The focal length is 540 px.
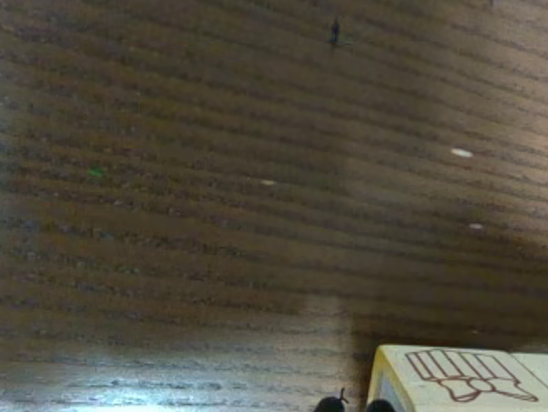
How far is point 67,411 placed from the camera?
4.20 inches

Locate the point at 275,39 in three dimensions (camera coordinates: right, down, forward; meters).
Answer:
(0.001, -0.032, 0.106)

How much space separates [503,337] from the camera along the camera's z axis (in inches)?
5.14

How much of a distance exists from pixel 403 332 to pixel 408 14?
0.231 feet

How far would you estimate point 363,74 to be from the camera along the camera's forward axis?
111mm

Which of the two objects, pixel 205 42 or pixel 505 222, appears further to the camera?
pixel 505 222

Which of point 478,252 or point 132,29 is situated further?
point 478,252

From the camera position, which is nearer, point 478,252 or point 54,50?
point 54,50

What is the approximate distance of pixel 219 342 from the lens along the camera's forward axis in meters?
0.112

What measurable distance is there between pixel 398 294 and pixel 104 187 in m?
0.066

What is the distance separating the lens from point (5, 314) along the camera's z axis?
10.2cm

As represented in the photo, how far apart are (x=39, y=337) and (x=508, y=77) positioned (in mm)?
111

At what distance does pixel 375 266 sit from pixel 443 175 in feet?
0.084

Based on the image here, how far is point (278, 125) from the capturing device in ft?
0.356

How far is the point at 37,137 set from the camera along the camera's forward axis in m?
0.099

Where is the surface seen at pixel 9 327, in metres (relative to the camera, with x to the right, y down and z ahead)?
(-0.046, 0.022, 0.102)

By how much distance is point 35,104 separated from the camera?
0.098 metres

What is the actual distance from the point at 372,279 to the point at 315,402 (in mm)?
31

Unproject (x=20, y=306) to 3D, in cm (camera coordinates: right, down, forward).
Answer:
(-4.4, 1.8, 10.2)

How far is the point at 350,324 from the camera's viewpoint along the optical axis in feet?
0.390

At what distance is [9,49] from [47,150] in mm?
17
